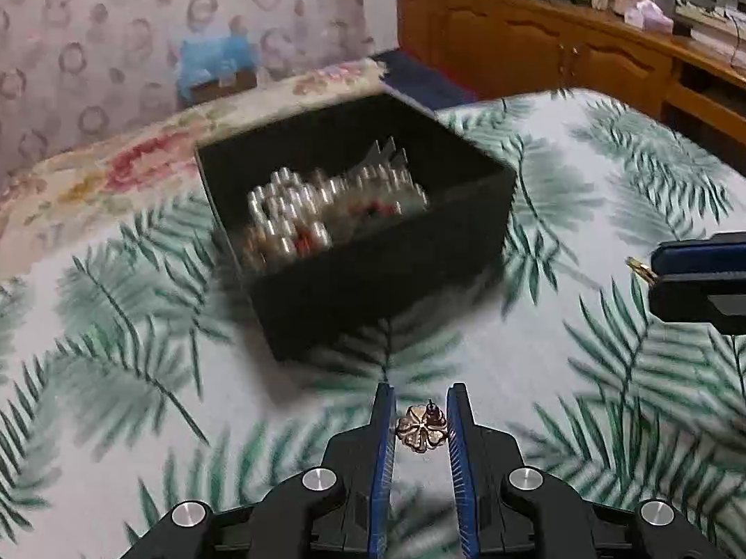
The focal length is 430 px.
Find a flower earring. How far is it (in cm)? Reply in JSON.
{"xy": [420, 430], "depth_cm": 12.5}
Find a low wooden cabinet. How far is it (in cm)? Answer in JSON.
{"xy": [563, 47], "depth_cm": 126.9}
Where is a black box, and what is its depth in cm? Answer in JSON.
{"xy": [354, 214], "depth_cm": 21.9}
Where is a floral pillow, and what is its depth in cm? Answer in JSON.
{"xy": [96, 172], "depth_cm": 86.7}
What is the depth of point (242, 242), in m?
0.230
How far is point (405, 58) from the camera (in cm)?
131.1
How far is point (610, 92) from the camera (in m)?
1.204
